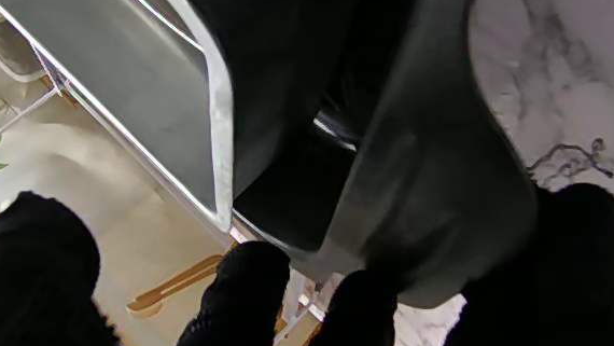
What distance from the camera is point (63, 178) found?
2.937ft

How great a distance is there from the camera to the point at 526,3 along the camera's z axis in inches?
5.73

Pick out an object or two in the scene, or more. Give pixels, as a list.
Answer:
- handle (437, 170)

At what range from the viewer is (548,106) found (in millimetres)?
165

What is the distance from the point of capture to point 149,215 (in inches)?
35.64

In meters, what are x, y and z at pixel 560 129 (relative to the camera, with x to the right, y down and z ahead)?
(0.071, -0.012, 0.168)

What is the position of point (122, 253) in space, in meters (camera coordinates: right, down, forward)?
(-0.275, 0.119, 0.874)

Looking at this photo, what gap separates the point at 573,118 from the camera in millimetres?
162

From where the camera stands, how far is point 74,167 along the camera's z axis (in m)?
0.905

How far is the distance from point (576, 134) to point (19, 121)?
923 millimetres

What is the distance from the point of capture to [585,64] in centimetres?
14.6

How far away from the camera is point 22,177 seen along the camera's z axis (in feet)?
2.895
